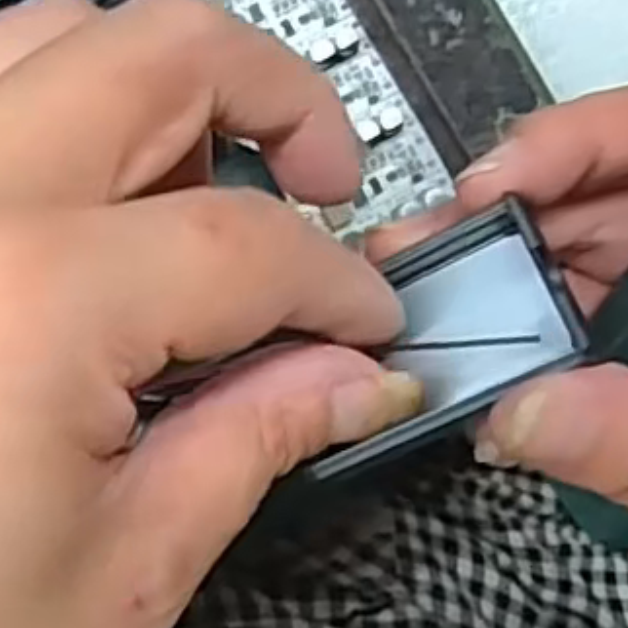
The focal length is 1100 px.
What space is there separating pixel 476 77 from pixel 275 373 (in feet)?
0.445

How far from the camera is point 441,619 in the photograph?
36.2 cm

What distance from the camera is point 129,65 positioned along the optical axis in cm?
14.3

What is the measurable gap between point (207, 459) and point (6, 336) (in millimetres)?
48

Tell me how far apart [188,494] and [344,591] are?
0.696 ft

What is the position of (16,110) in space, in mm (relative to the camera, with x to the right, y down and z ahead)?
(-38, -26, 137)

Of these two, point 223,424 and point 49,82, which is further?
point 223,424

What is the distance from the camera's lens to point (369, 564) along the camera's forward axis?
1.212 feet

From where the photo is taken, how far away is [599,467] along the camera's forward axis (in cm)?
17.6

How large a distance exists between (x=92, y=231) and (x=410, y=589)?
270 mm

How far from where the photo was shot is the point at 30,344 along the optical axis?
11.8 cm

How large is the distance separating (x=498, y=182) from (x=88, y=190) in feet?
0.232

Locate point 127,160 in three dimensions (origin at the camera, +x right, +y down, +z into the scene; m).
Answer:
(-0.025, -0.021, 0.145)

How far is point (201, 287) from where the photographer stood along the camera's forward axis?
13.4cm

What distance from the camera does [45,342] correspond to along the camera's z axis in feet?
0.391

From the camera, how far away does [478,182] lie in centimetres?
18.1

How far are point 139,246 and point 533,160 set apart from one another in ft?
0.264

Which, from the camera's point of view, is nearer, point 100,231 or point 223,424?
point 100,231

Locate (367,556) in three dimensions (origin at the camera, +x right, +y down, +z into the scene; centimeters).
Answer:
(1.7, 8.0, 37.2)

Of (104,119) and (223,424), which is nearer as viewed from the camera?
(104,119)

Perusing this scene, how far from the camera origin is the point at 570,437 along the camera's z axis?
0.568ft
